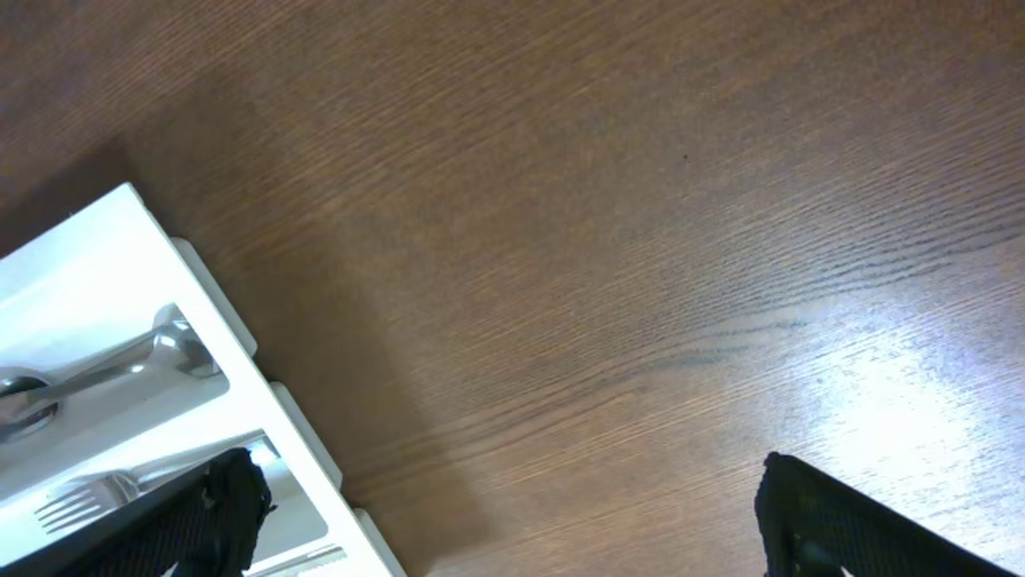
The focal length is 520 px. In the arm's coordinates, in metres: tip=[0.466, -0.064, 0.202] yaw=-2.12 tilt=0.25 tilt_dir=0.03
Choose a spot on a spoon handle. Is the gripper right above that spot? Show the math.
Spoon handle: pixel (106, 374)
Going straight down, the gripper lands at: (560, 267)
Offset right in the image ≈ -0.311 m
Offset up in the image ≈ -0.084 m
Image right, in the arm's axes = (cos(yaw), sin(yaw)) = (cos(-2.12), sin(-2.12)) = (-0.522, -0.853)
Image up, in the arm's axes = (-sin(yaw), cos(yaw)) = (0.853, -0.522)
Move = offset right × image right + offset up × image up = -0.311 × (-0.522, -0.853) + (-0.084) × (0.853, -0.522) = (0.091, 0.309) m
Goal = tip + move = (0.466, -0.064) + (0.091, 0.309) = (0.557, 0.245) m
Length of the move = √(0.091² + 0.309²) = 0.322 m
Lined up (within 0.02 m)? 0.322 ≥ 0.02, so no
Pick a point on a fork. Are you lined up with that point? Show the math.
Fork: pixel (80, 505)
Going straight down, the gripper lands at: (560, 267)
Offset right in the image ≈ -0.348 m
Offset up in the image ≈ -0.188 m
Image right, in the arm's axes = (cos(yaw), sin(yaw)) = (cos(-2.12), sin(-2.12)) = (-0.522, -0.853)
Image up, in the arm's axes = (-sin(yaw), cos(yaw)) = (0.853, -0.522)
Move = offset right × image right + offset up × image up = -0.348 × (-0.522, -0.853) + (-0.188) × (0.853, -0.522) = (0.021, 0.395) m
Goal = tip + move = (0.466, -0.064) + (0.021, 0.395) = (0.487, 0.331) m
Length of the move = √(0.021² + 0.395²) = 0.396 m
Lined up (within 0.02 m)? 0.396 ≥ 0.02, so no
